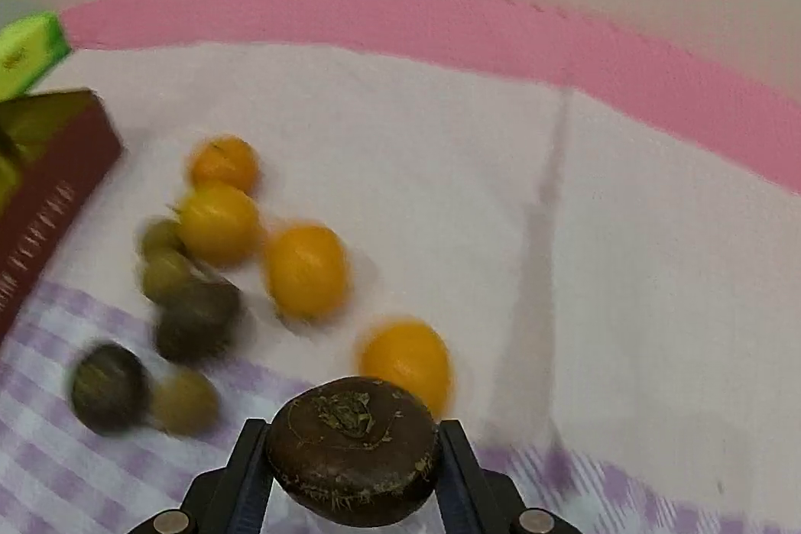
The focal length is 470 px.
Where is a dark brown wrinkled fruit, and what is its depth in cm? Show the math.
Location: (351, 450)
Endpoints: (266, 451), (436, 451)
Size in pixels = 436 - 266 = 170 px
True size ~ 3.9 cm
Distance from the camera = focal length * true size / size in pixels = 470 * 3.9 / 170 = 10.8 cm
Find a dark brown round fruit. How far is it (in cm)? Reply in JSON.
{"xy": [109, 385], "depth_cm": 16.6}
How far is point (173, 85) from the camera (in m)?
0.31
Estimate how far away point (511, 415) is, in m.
0.17
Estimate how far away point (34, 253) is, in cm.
21.9
